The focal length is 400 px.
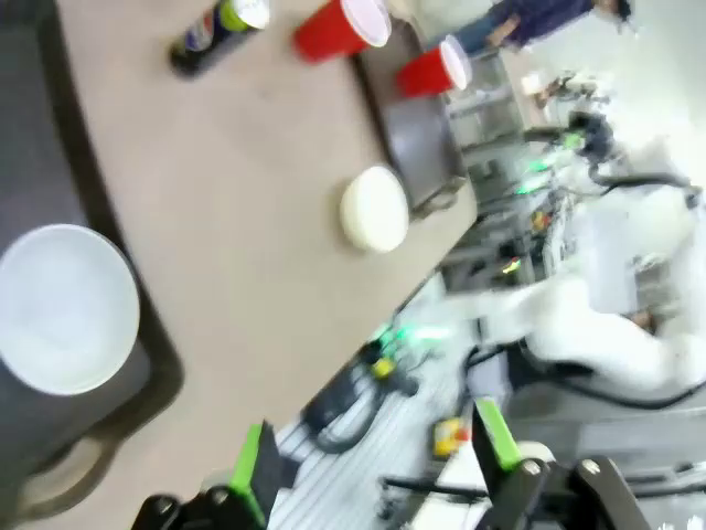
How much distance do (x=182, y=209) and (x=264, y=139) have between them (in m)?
0.162

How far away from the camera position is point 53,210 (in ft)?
0.833

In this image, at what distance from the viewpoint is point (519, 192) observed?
82.73 inches

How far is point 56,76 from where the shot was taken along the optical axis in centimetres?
24.6

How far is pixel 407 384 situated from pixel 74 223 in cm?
70.6

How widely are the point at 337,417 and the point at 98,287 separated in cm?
53.3

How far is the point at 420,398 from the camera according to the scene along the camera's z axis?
943 mm

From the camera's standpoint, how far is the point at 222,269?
41.7 centimetres

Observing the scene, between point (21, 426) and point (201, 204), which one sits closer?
point (21, 426)

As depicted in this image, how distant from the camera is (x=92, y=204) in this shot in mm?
284

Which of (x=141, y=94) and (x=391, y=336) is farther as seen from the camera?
(x=391, y=336)

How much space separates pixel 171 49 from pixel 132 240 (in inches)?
8.43

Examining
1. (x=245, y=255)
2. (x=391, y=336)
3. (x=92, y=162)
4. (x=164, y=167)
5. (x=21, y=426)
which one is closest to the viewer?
(x=21, y=426)

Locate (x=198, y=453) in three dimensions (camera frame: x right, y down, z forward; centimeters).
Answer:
(-14.8, 18.2, 35.9)

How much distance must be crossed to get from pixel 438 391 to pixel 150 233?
0.873 metres

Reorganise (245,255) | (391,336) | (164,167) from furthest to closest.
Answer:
(391,336)
(245,255)
(164,167)

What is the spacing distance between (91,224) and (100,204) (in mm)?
19

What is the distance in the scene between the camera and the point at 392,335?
824mm

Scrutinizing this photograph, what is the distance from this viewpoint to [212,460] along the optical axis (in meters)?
0.369

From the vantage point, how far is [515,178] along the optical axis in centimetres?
208.2

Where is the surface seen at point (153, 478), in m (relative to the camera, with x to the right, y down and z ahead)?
(-0.179, 0.193, 0.313)

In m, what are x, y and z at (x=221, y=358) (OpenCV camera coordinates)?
(-0.129, 0.089, 0.402)

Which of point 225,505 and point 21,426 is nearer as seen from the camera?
point 225,505
